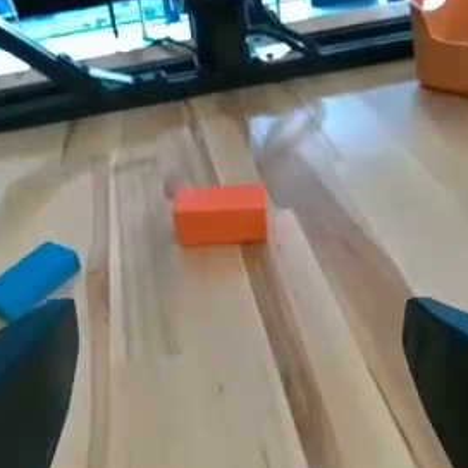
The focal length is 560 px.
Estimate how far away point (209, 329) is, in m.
0.316
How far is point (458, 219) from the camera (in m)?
0.363
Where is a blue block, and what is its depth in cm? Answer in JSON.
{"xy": [24, 284], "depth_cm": 35.0}
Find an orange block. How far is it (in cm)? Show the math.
Location: (221, 214)
Endpoints: (174, 217), (265, 212)
Size in the image = √((265 - 174)² + (217 - 212)²) = 91 px
Actual size ≈ 5.9 cm
Depth = focal length × actual size / size in the image = 560 × 5.9 / 91 = 36.3 cm
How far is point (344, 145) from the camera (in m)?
0.458
